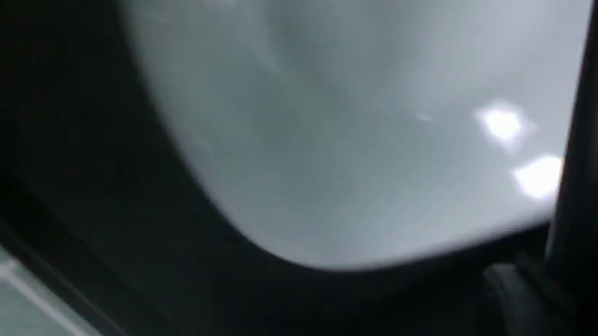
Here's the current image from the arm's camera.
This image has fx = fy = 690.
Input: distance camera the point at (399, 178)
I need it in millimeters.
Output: 200 mm
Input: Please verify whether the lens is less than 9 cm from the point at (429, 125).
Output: no
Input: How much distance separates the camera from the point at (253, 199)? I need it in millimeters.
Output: 195 mm
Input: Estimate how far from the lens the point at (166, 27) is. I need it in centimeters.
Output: 17.6 cm
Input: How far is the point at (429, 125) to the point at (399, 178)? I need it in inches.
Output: 0.7 in
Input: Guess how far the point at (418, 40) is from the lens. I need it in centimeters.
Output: 18.4 cm
